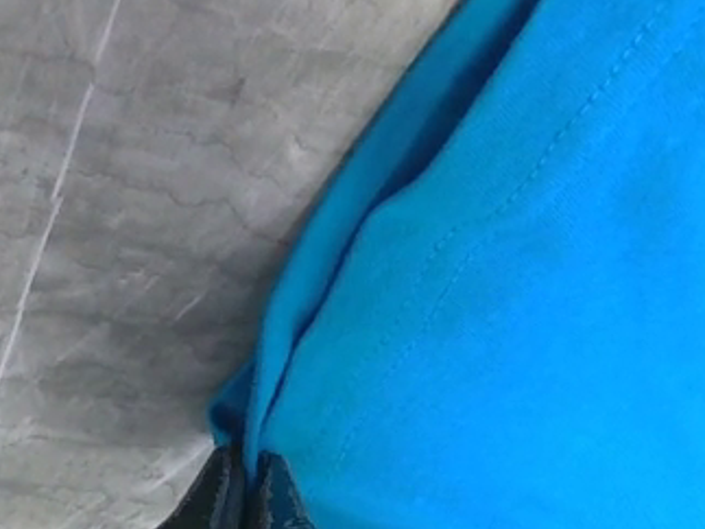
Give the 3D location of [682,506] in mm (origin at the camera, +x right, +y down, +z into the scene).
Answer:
(85, 62, 219)

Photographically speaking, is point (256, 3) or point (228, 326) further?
point (228, 326)

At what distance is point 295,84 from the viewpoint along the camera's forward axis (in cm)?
12.2

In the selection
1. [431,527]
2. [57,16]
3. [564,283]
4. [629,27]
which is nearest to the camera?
[57,16]

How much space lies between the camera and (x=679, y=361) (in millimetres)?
182

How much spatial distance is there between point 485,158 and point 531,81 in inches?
0.51

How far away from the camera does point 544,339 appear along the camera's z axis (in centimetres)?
16.4

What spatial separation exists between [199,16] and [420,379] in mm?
78

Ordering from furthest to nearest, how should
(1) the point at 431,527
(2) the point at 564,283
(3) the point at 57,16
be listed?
(1) the point at 431,527 → (2) the point at 564,283 → (3) the point at 57,16

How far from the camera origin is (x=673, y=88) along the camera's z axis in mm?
140

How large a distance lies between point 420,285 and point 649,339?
0.184 feet

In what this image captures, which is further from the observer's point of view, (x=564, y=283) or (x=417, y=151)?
(x=564, y=283)

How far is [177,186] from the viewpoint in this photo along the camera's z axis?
0.406 ft

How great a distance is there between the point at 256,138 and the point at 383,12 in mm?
24

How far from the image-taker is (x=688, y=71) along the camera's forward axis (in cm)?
14.0

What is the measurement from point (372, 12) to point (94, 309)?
6.0 centimetres

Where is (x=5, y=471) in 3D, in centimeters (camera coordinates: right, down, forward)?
(-6.1, 3.6, 14.2)

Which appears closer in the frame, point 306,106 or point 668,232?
point 306,106

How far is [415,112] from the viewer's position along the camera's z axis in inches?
5.11

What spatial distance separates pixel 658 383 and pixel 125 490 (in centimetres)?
11.2

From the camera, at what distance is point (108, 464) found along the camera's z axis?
5.89 inches

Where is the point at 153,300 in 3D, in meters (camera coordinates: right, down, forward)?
(-0.031, 0.006, 0.133)

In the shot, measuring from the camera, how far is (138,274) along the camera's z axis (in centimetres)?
13.0
